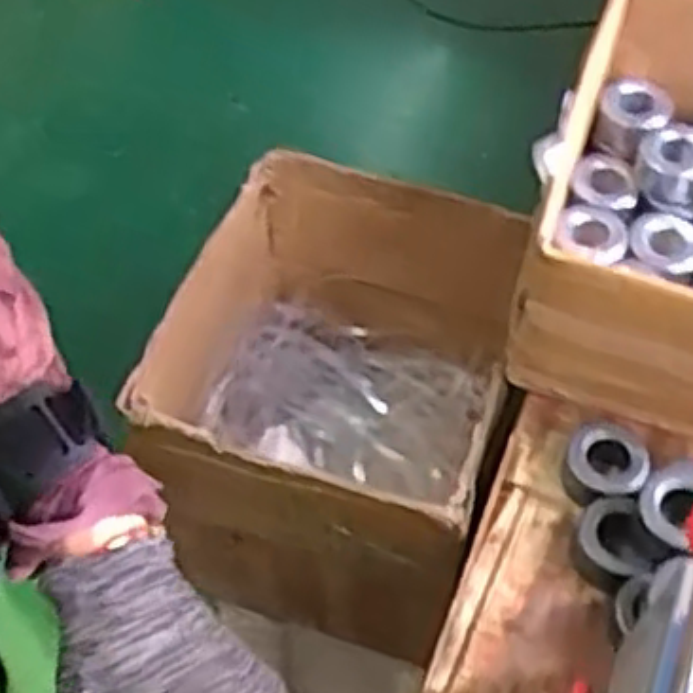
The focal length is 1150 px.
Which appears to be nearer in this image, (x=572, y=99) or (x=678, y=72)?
(x=572, y=99)

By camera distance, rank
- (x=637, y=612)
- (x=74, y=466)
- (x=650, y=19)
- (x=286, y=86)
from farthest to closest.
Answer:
(x=286, y=86), (x=650, y=19), (x=637, y=612), (x=74, y=466)

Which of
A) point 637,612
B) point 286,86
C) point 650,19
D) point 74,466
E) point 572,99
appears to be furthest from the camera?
point 286,86

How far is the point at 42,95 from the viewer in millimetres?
2279

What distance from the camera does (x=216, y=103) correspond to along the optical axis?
7.311ft

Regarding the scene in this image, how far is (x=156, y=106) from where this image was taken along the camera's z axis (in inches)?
88.55

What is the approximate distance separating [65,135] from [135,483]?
75.69 inches

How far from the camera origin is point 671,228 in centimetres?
97.8

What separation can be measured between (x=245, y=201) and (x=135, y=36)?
138.2 centimetres

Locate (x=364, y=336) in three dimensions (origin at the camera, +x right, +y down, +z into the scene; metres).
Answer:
(0.019, -0.011, 1.202)

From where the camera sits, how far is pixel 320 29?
2.315 metres

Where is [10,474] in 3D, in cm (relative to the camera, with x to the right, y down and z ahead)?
(-12.4, 4.7, 43.1)

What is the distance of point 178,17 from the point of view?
90.32 inches

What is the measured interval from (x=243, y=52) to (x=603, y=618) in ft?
5.520

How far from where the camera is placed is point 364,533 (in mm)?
924

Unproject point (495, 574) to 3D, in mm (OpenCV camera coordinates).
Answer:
(110, 169, 850)

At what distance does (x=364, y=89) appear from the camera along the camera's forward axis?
222.4cm

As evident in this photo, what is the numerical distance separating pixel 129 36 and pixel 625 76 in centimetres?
149.6

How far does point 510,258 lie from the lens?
1040 millimetres

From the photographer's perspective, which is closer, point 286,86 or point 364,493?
point 364,493

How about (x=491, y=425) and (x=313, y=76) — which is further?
(x=313, y=76)

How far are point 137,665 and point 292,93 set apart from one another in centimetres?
191.3

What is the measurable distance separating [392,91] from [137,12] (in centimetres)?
54.2
